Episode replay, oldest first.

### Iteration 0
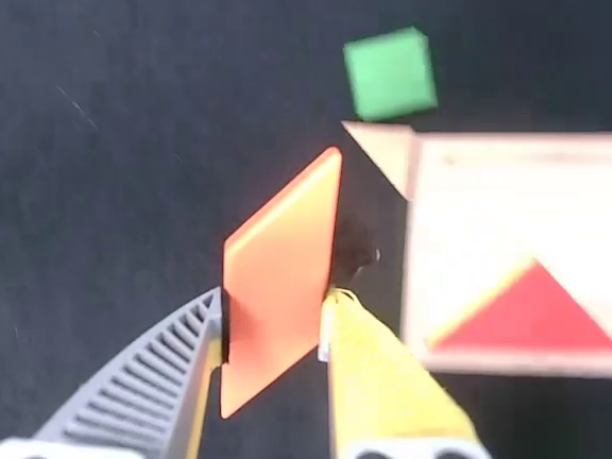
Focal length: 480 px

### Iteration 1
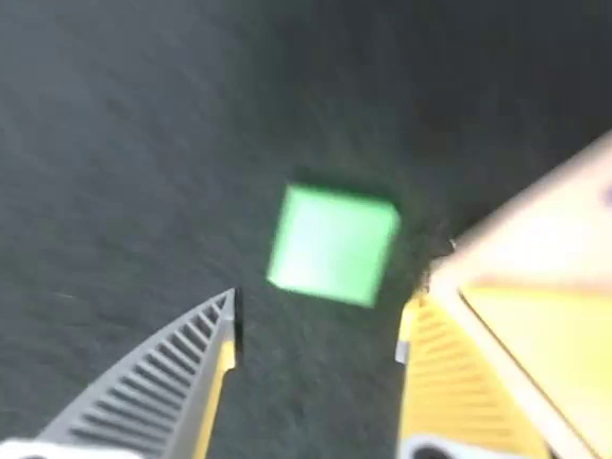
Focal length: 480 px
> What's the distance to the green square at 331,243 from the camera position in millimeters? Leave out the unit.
162
